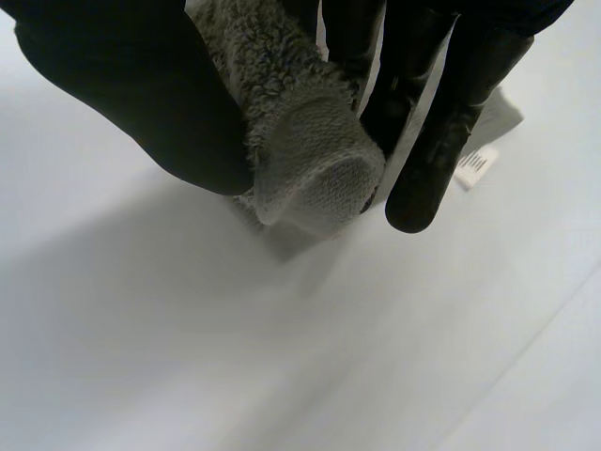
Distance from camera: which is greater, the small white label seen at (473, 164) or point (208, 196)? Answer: small white label seen at (473, 164)
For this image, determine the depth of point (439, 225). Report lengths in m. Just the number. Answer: 0.288
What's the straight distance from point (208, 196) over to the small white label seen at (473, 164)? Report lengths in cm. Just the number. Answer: 21.8
